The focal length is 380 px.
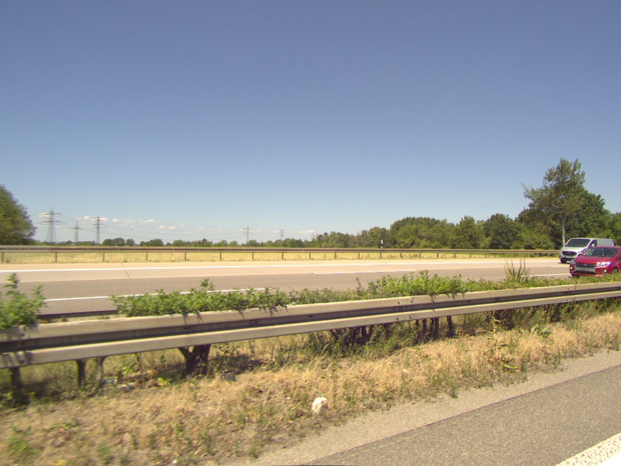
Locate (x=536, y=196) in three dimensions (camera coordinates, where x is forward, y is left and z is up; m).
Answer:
(45.49, -27.25, 4.23)

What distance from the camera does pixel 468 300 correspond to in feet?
18.2

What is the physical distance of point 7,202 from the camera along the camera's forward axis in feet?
258

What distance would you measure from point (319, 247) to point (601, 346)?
2032 centimetres

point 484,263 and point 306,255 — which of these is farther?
point 306,255

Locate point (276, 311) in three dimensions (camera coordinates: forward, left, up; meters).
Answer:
(3.94, 0.35, -0.78)

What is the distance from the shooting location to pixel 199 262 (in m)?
18.6

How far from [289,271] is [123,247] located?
949cm

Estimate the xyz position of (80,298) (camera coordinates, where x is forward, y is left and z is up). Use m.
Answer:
(8.65, 5.14, -1.41)

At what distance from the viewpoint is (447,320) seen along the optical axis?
5.70 metres

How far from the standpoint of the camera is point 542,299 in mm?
6410

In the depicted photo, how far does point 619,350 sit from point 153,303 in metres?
5.91

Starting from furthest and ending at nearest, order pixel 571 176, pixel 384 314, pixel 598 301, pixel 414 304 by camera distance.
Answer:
pixel 571 176 > pixel 598 301 > pixel 414 304 > pixel 384 314

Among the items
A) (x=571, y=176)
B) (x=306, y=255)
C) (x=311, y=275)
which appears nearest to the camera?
(x=311, y=275)

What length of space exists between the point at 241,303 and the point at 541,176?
50058 millimetres

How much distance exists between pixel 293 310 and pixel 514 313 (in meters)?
4.38

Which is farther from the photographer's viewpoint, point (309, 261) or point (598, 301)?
point (309, 261)

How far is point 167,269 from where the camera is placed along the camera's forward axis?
49.6 feet

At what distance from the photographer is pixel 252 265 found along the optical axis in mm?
18032

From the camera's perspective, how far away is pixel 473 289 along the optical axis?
18.2 ft

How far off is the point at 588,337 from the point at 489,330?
137 centimetres

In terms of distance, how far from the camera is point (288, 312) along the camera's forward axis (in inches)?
157

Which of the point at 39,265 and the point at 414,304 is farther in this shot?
the point at 39,265
